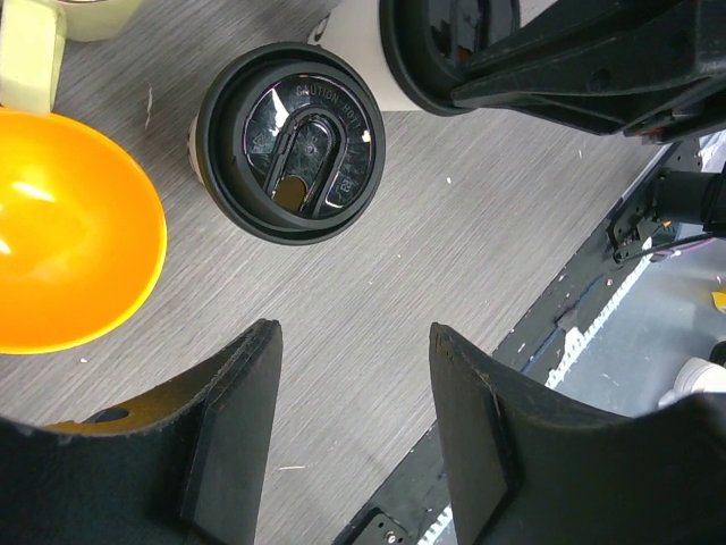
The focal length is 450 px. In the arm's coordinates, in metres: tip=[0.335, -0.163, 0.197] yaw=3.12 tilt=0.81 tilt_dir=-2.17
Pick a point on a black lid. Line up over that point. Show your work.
Black lid: at (290, 131)
Going straight down, the gripper lands at: (222, 249)
Error right in the image ~ 0.004 m
Error up in the image ~ 0.068 m
Image right, in the arm's axes = (cos(yaw), sin(yaw)) = (cos(3.12), sin(3.12)) = (-1.000, 0.022)
Image up, in the arm's axes = (-sin(yaw), cos(yaw)) = (-0.022, -1.000)
Move = error right * image right + error up * image up = 0.004 * (-1.000, 0.022) + 0.068 * (-0.022, -1.000) = (-0.005, -0.068) m
New position = tip + move = (0.335, -0.163) + (-0.005, -0.068) = (0.330, -0.231) m
Distance to move = sqrt((-0.005)**2 + (-0.068)**2) = 0.068 m
Lined up to begin with (within 0.02 m)? 0.068 >= 0.02, so no
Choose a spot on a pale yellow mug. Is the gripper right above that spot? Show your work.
Pale yellow mug: at (36, 28)
Going straight down, the gripper lands at: (222, 249)
Error right in the image ~ -0.081 m
Error up in the image ~ 0.100 m
Image right, in the arm's axes = (cos(yaw), sin(yaw)) = (cos(3.12), sin(3.12)) = (-1.000, 0.022)
Image up, in the arm's axes = (-sin(yaw), cos(yaw)) = (-0.022, -1.000)
Move = error right * image right + error up * image up = -0.081 * (-1.000, 0.022) + 0.100 * (-0.022, -1.000) = (0.079, -0.102) m
New position = tip + move = (0.335, -0.163) + (0.079, -0.102) = (0.414, -0.265) m
Distance to move = sqrt(0.079**2 + (-0.102)**2) = 0.129 m
Lined up (within 0.02 m)? 0.129 >= 0.02, so no
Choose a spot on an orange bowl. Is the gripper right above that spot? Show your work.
Orange bowl: at (82, 212)
Going straight down, the gripper lands at: (222, 249)
Error right in the image ~ -0.079 m
Error up in the image ~ 0.031 m
Image right, in the arm's axes = (cos(yaw), sin(yaw)) = (cos(3.12), sin(3.12)) = (-1.000, 0.022)
Image up, in the arm's axes = (-sin(yaw), cos(yaw)) = (-0.022, -1.000)
Move = error right * image right + error up * image up = -0.079 * (-1.000, 0.022) + 0.031 * (-0.022, -1.000) = (0.078, -0.033) m
New position = tip + move = (0.335, -0.163) + (0.078, -0.033) = (0.413, -0.196) m
Distance to move = sqrt(0.078**2 + (-0.033)**2) = 0.085 m
Lined up (within 0.02 m)? 0.085 >= 0.02, so no
